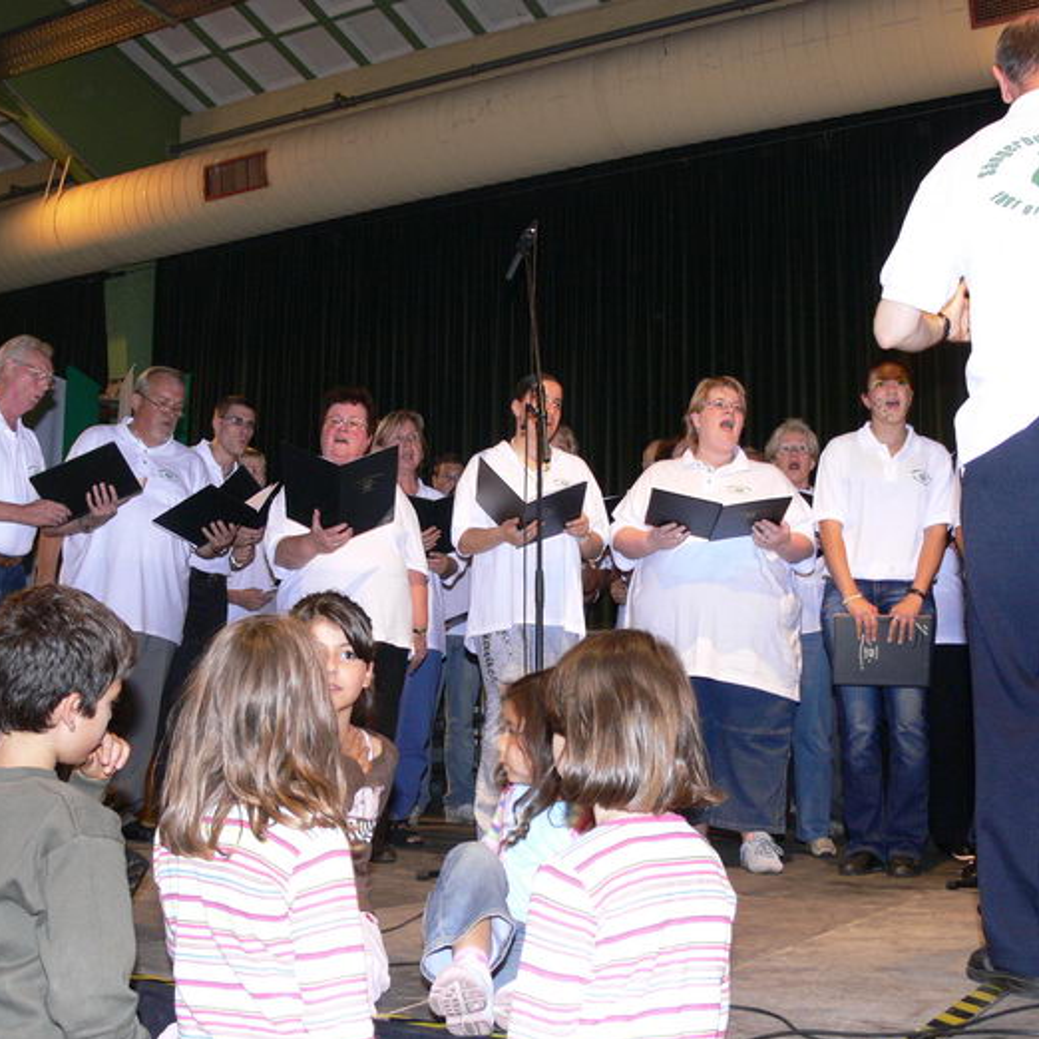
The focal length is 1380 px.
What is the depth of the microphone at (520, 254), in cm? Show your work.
Edge pixels: (532, 221), (511, 281)
Real size across the view ~ 18.6 cm
Size in the image = sqrt((532 - 511)**2 + (281 - 221)**2) = 64 px
Depth = focal length * real size / size in the image = 1380 * 18.6 / 64 = 401.1 cm
